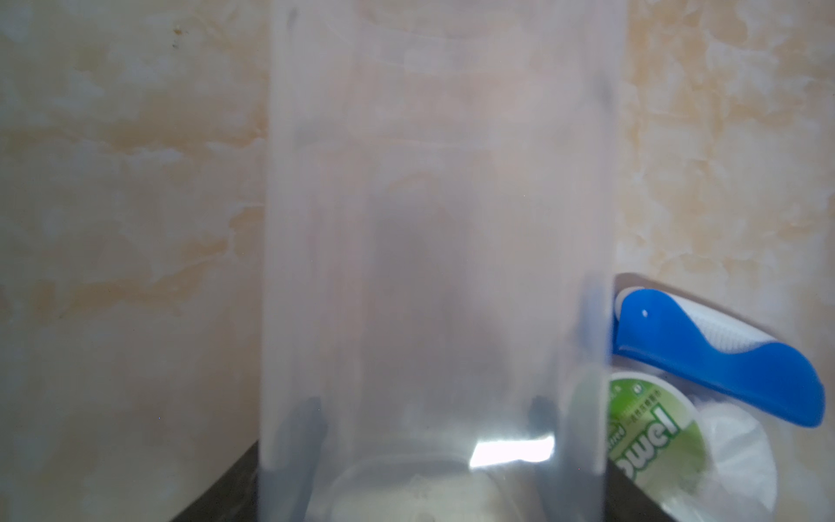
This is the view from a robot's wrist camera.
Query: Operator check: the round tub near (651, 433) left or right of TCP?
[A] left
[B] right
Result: B
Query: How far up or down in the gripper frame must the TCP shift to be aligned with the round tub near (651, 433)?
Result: down: 0.6 cm
